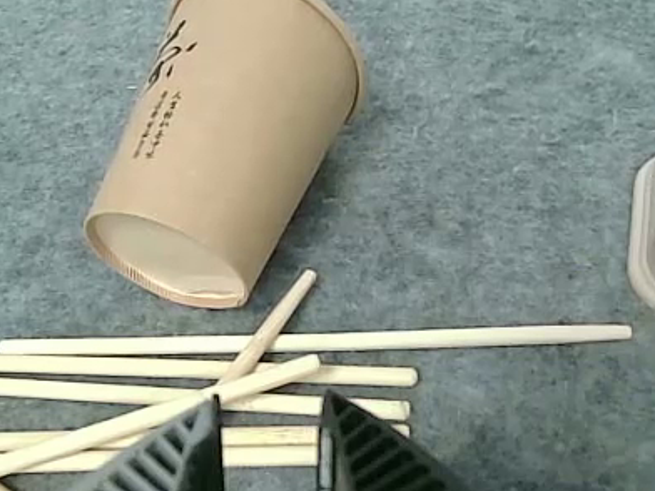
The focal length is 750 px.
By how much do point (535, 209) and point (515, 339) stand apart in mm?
52

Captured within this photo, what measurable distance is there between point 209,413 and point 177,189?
0.302 feet

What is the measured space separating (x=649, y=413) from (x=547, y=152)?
97 millimetres

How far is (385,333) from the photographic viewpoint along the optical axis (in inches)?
8.59

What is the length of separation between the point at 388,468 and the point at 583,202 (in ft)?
0.533

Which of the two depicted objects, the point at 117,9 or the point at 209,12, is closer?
the point at 209,12

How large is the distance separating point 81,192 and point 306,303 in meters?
0.098

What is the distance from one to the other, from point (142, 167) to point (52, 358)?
67 mm

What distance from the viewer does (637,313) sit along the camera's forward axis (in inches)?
8.68

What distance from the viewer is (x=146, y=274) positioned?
0.231 meters

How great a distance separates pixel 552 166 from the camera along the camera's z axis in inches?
10.14

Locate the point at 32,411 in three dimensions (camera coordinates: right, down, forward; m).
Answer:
(-0.086, 0.049, 0.216)

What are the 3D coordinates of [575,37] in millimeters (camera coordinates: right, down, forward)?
(94, -78, 296)

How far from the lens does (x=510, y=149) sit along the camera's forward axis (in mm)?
264

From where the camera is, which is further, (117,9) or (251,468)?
(117,9)

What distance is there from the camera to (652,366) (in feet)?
0.687

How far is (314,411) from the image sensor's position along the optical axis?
0.676 ft

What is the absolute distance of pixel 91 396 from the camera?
0.700 ft

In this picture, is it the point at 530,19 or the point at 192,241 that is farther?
the point at 530,19

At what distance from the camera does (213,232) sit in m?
0.201

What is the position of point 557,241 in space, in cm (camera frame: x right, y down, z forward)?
(7.2, -0.1, 23.9)
